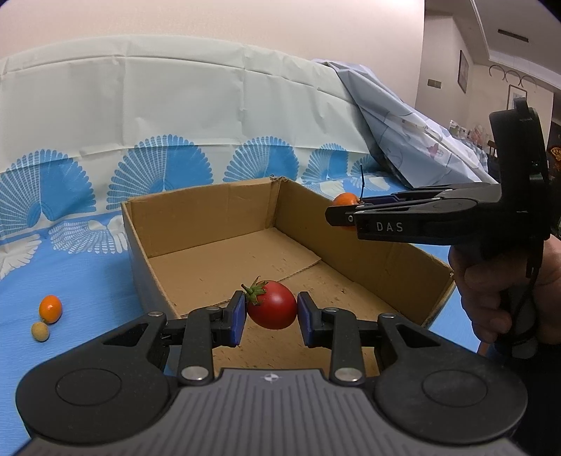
Let me know the depth of point (254, 349). Report lengths in cm.
27.5 centimetres
Okay, point (51, 212) versus point (138, 230): which one's closer to the camera?
point (138, 230)
So how far away from us is point (442, 66) in this picture (cm)?
202.9 centimetres
How far is point (138, 230) from point (482, 140) (cm)?
366.0 centimetres
Which is nearer to the camera, would you say: point (395, 124) or point (482, 140)?
point (395, 124)
How far is point (442, 66) from point (395, 124) (cm)?
230.6 centimetres
How far apart, point to point, are point (51, 212) and point (254, 349) (cm)?
50.1 centimetres
Please report the distance between the lens and point (276, 180). Report lengths in cm.
46.6 centimetres
